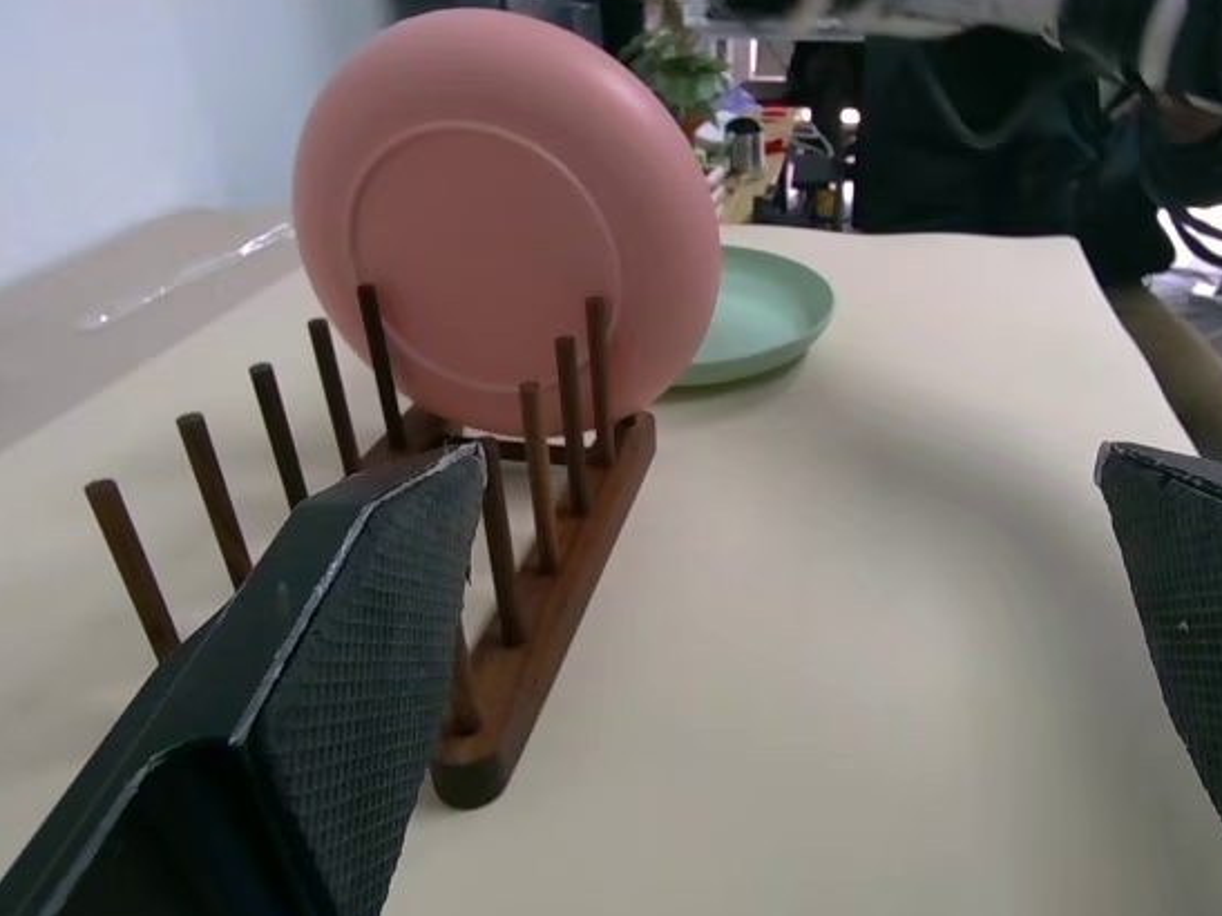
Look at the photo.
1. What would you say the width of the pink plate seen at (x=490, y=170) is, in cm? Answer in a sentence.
The true width of the pink plate seen at (x=490, y=170) is 18 cm.
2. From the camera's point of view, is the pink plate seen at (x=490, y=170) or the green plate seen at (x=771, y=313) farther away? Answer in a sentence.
Given the green plate seen at (x=771, y=313) and the pink plate seen at (x=490, y=170), the farther one from the lens is the green plate.
